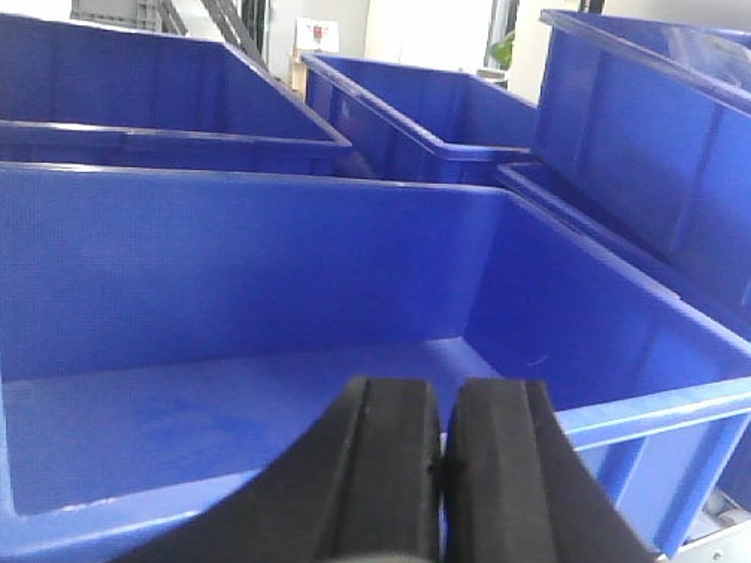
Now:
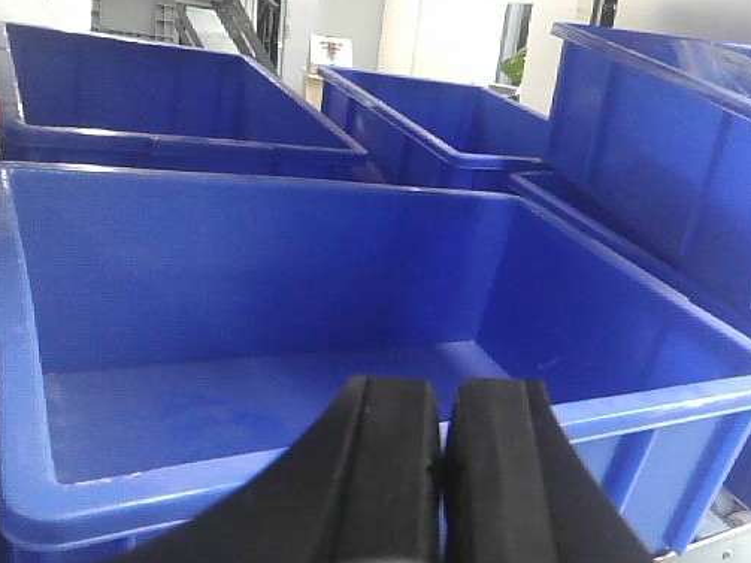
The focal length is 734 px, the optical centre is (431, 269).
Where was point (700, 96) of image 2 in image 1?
[692, 87]
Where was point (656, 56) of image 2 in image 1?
[645, 43]
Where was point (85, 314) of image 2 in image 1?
[58, 318]
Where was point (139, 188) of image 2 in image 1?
[112, 187]
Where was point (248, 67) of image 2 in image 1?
[229, 55]
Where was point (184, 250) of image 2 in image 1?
[160, 250]
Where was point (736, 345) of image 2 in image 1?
[728, 345]
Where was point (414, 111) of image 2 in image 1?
[400, 100]
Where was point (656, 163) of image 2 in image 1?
[646, 155]
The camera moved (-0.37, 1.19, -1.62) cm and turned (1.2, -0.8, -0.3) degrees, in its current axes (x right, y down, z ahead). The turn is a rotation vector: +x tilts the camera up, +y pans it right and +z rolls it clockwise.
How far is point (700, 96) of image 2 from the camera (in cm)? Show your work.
Same point in image 1: (692, 87)
Lens distortion: small
With the camera's turn undone = (692, 87) rotated by (-1.2, 0.8, 0.3) degrees = (703, 104)
Parallax in y = 104 - 96 = 8 px, too small to triangulate
Depth by eye ~ 68.3 cm
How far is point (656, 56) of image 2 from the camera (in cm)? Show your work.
Same point in image 1: (645, 43)
Lens distortion: small
With the camera's turn undone = (645, 43) rotated by (-1.2, 0.8, 0.3) degrees = (656, 60)
Parallax in y = 60 - 56 = 4 px, too small to triangulate
Depth by eye ~ 90.6 cm
